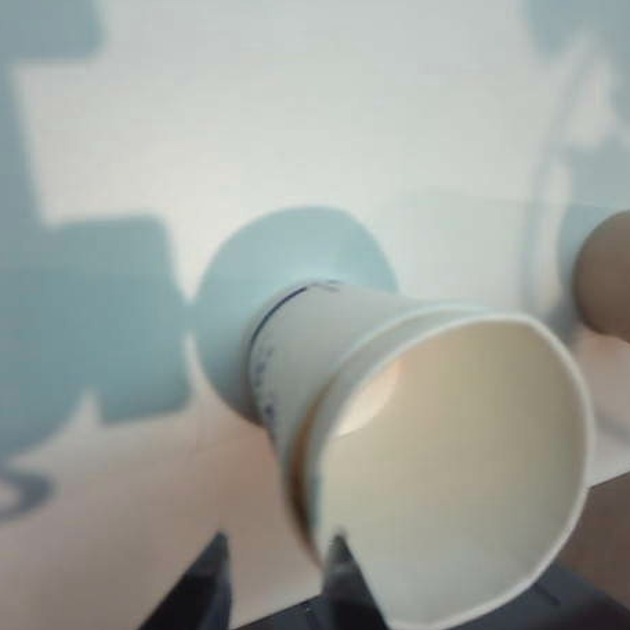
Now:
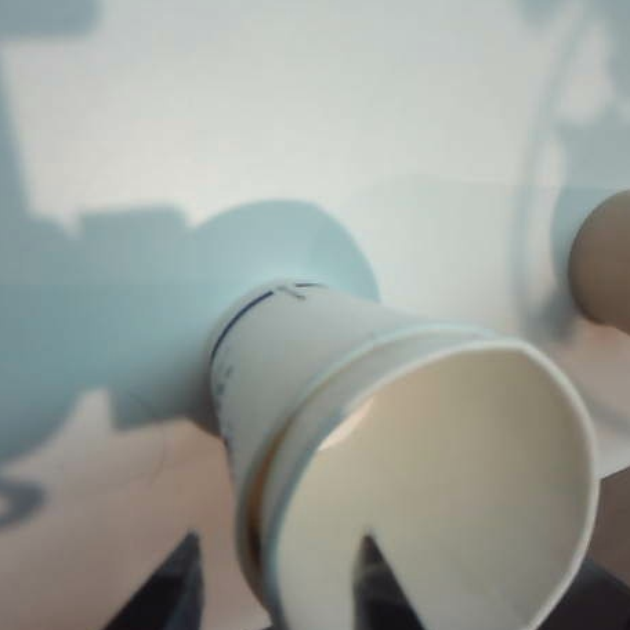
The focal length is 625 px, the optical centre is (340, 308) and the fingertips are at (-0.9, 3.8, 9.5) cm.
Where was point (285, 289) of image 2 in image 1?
[318, 285]
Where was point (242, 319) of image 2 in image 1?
[279, 311]
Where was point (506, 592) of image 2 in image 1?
[507, 550]
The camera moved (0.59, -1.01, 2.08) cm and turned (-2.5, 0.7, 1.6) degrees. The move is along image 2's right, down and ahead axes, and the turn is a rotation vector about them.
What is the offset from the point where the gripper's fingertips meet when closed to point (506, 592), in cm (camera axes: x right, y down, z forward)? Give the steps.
Match in image 1: (507, 550)
Lens distortion: small
With the camera's turn undone = (507, 550) rotated by (2.5, -0.7, -1.6) degrees = (503, 514)
Shift in y = 514 - 592 = -78 px
Pixels from centre = 514 - 308 = 206 px
Depth = (focal length × move down - pixels from centre × move ahead) / shift = (625 × (-1.01) - 206 × 2.08) / (-78) = (-631.25 - 428.48) / (-78) = -1059.73 / (-78) = 13.6 cm
Right of the camera = (x - centre x) × depth / focal length = (506 - 340) × 13.6 / 625 = 3.6 cm
Down from the camera = (y - centre y) × depth / focal length = (592 - 308) × 13.6 / 625 = 6.2 cm
From the fingertips = (right, down, depth) - fingertips = (3.6, 6.2, 13.6) - (-0.9, 3.8, 9.5) = (4.5, 2.4, 4.1) cm
Between the fingers? no
